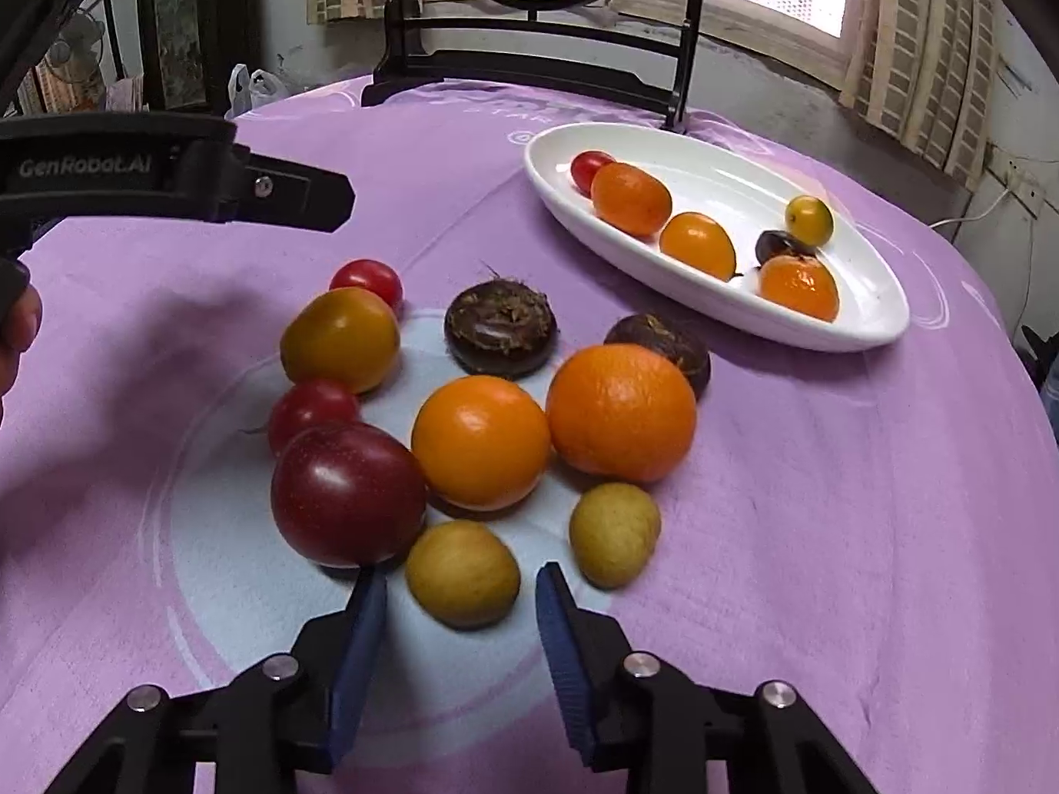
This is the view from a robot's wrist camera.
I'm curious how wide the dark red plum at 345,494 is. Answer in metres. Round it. around 0.04m
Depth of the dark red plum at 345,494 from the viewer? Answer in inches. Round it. around 4in
